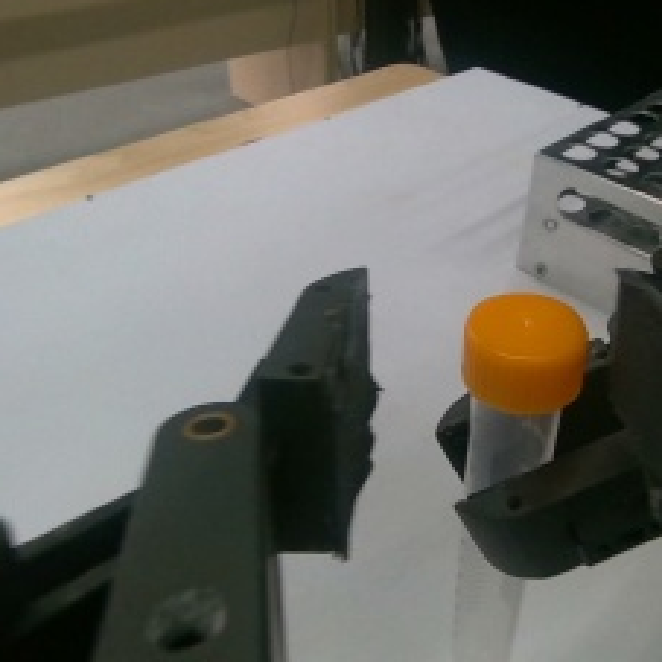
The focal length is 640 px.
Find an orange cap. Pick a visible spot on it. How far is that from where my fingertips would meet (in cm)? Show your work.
Where the fingertips would meet: at (484, 323), depth ≈ 11.2 cm
Orange cap: at (526, 333), depth ≈ 11.2 cm
Ahead = object depth − fingertip depth = 11.2 − 11.2 = 0.0 cm
Right of the fingertips ≈ 0.8 cm
Down from the fingertips ≈ 0.2 cm
Total distance = √(ahead² + right² + down²) = √(0.0² + 0.8² + 0.2²) = 0.8 cm
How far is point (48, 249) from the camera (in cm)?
36.5
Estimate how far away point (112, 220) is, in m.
0.392
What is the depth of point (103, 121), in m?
2.070
